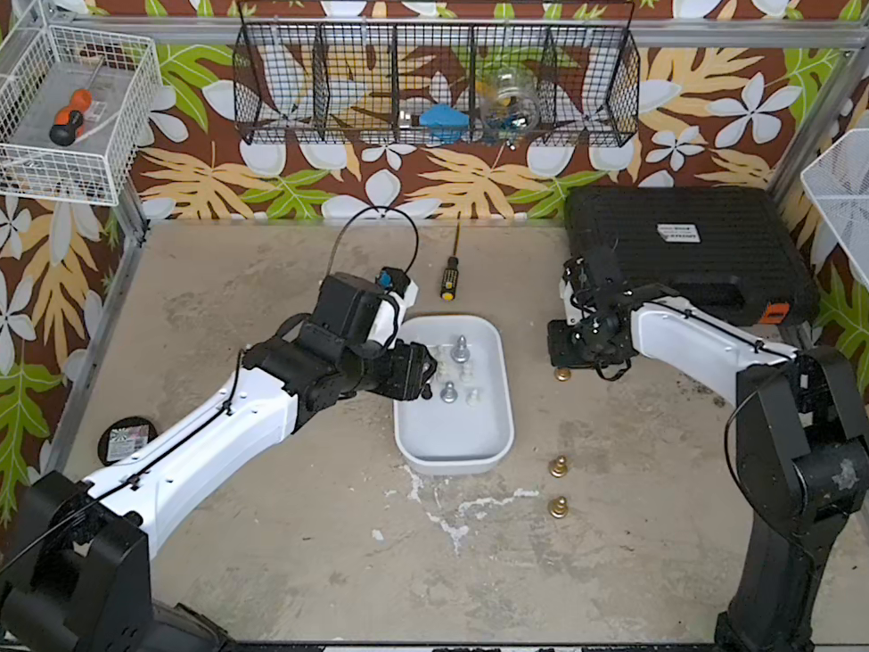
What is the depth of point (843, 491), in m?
0.53
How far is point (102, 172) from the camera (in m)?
0.79
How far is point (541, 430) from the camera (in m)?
0.97
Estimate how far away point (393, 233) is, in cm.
122.7
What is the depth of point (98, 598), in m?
0.42
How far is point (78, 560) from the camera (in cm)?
48.2
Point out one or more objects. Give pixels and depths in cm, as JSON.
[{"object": "white wire basket", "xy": [59, 114], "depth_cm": 81.7}, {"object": "red black screwdriver", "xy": [68, 120], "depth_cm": 80.7}, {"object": "clear bottle in basket", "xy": [510, 90], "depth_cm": 93.2}, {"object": "black yellow screwdriver", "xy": [449, 291], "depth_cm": 111.2}, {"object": "blue object in basket", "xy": [445, 122], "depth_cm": 97.5}, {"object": "black wire basket", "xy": [360, 72], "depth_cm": 99.5}]
